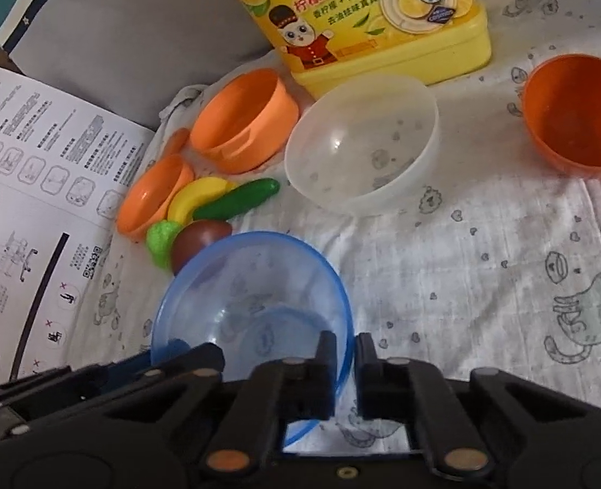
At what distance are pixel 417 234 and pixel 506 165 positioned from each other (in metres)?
0.060

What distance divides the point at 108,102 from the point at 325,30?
44.0 centimetres

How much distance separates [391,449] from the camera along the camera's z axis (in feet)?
0.510

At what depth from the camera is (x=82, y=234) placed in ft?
1.475

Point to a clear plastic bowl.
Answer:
(362, 145)

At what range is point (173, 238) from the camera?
0.964ft

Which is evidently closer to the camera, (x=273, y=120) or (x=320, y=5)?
(x=320, y=5)

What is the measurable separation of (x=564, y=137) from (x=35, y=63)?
26.60 inches

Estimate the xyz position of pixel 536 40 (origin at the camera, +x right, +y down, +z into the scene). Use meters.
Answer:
(0.154, -0.138, 0.212)

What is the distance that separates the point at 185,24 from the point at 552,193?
16.38 inches

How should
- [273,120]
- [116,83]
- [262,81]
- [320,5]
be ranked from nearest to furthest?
[320,5] → [273,120] → [262,81] → [116,83]

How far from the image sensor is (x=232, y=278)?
0.189 m

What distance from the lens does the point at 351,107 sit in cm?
23.5

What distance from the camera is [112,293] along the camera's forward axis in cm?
35.5

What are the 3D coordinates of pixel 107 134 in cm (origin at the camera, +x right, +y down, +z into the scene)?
(-28.5, -15.8, 53.1)

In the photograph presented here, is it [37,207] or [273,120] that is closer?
[273,120]

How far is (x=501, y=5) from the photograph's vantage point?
23.4 cm

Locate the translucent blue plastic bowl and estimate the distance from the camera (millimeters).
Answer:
(251, 303), 192 millimeters

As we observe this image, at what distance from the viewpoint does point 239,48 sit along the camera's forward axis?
0.420 m
